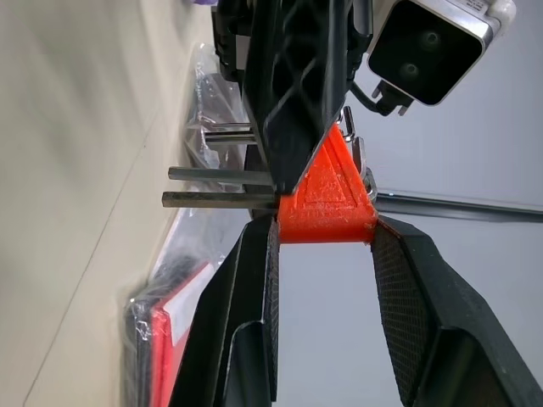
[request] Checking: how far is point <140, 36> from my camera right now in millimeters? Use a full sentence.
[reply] In this image, the depth of point <140, 36> is roughly 358 mm.
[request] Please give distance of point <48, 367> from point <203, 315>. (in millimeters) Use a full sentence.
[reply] The direct distance between point <48, 367> and point <203, 315> works out to 264 mm.
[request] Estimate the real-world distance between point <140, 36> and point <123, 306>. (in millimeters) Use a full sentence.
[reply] From point <140, 36> to point <123, 306> it is 299 mm.
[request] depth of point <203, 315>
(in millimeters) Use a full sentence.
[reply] The camera depth at point <203, 315> is 63 mm.
